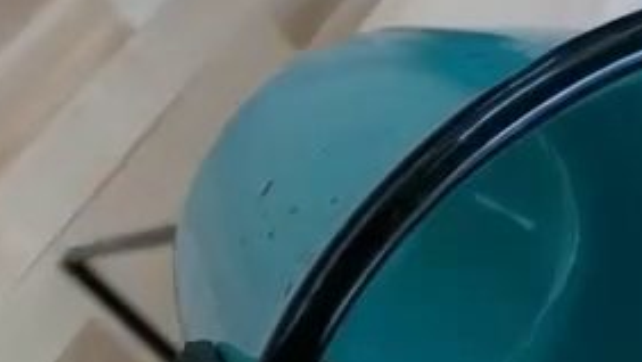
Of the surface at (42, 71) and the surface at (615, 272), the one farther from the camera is the surface at (42, 71).
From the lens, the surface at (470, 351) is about 17.1 cm away.
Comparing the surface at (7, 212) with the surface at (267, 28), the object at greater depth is the surface at (267, 28).
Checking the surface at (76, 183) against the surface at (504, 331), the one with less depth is the surface at (504, 331).
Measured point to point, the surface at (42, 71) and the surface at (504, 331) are 30.9 cm apart.
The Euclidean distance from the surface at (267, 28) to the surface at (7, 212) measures 21.6 cm.
